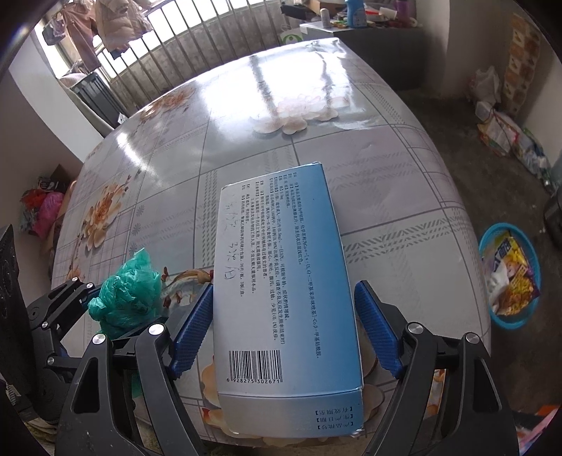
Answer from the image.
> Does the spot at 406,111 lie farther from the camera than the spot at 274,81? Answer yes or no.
No
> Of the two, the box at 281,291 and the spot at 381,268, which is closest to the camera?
The box at 281,291
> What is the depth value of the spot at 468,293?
About 0.096 metres
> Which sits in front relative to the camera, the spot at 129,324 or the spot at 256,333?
The spot at 256,333
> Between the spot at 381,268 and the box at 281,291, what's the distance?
About 0.063 metres
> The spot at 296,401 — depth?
About 0.070 metres
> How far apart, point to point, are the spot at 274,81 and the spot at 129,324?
About 0.319 metres
